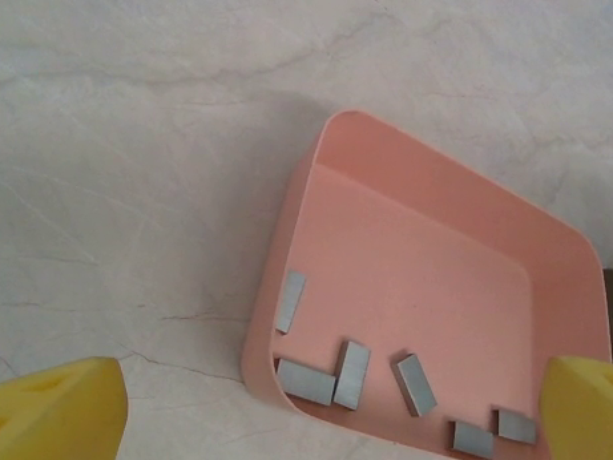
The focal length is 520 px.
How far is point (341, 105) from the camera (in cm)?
29.0
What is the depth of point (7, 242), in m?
0.183
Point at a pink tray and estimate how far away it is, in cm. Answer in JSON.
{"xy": [470, 178], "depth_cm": 26.1}
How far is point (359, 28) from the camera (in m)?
0.322
